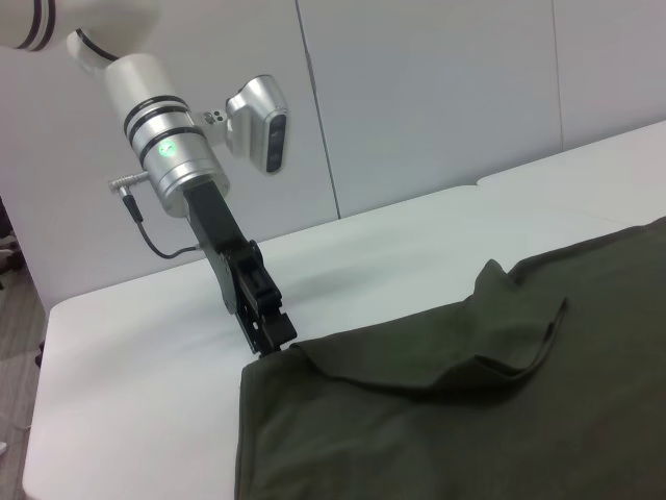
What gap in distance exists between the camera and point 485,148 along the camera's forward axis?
0.948 metres

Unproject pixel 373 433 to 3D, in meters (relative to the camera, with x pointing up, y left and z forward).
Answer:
(-0.114, -0.021, 0.396)

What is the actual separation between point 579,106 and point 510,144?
0.131 m

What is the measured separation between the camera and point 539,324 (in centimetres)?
47.8

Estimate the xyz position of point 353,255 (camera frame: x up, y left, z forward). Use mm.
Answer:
(-4, -17, 737)

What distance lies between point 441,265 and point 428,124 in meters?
0.320

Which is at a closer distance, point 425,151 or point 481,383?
point 481,383

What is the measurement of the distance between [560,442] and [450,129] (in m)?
0.632

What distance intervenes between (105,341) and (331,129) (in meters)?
0.401

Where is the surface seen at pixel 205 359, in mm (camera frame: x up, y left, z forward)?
(-95, 118, 560)

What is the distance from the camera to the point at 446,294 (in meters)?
0.581

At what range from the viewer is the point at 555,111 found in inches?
38.39

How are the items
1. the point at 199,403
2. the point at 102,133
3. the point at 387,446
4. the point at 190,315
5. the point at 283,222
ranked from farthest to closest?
the point at 283,222
the point at 102,133
the point at 190,315
the point at 199,403
the point at 387,446

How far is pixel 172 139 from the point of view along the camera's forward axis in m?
0.515

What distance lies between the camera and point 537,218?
728 millimetres

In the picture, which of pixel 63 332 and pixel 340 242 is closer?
pixel 63 332

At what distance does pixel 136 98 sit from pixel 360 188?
0.421 m

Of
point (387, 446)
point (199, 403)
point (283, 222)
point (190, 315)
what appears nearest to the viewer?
point (387, 446)

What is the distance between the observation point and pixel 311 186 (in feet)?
2.845

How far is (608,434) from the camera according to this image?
13.92 inches

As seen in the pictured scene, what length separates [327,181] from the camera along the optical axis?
2.865ft

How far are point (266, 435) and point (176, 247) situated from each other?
1.502ft

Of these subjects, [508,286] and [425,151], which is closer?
[508,286]
